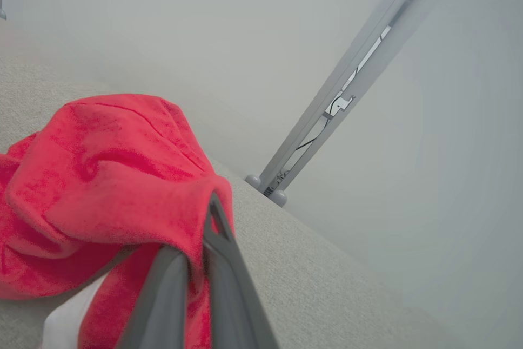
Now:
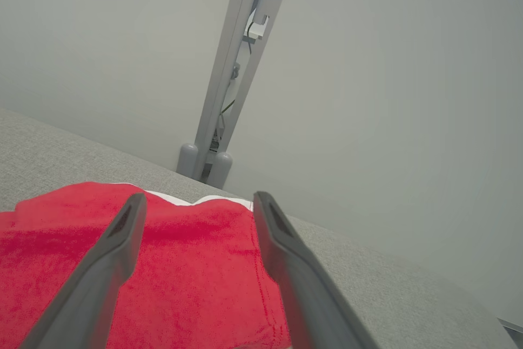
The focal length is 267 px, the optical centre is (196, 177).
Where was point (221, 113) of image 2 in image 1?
[291, 158]
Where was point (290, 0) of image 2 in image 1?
[373, 90]
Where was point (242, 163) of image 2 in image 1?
[296, 203]
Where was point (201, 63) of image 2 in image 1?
[288, 116]
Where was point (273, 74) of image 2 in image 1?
[344, 140]
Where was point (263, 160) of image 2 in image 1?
[314, 207]
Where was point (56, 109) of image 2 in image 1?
hidden
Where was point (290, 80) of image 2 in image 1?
[357, 148]
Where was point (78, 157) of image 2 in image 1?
hidden
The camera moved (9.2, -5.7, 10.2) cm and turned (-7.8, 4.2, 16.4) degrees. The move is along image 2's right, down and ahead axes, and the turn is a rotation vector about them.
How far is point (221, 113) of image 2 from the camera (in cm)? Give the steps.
In image 1: (291, 158)
Lens distortion: small
Corrected for the turn = (291, 158) rotated by (7.8, -4.2, -16.4) degrees = (257, 99)
Disparity in x = 257 - 221 = 36 px
Pixels from centre = 257 - 196 = 61 px
Depth = (focal length * move right - pixels from centre * move ahead) / disparity = (267 * 9.2 - 61 * 10.2) / 36 = (2456.4 - 622.2) / 36 = 1834.2 / 36 = 51.0 cm
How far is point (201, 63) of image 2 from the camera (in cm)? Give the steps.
In image 1: (288, 116)
Lens distortion: small
Corrected for the turn = (288, 116) rotated by (7.8, -4.2, -16.4) degrees = (244, 57)
Disparity in x = 244 - 201 = 43 px
Pixels from centre = 244 - 196 = 48 px
Depth = (focal length * move right - pixels from centre * move ahead) / disparity = (267 * 9.2 - 48 * 10.2) / 43 = (2456.4 - 489.6) / 43 = 1966.8 / 43 = 45.7 cm
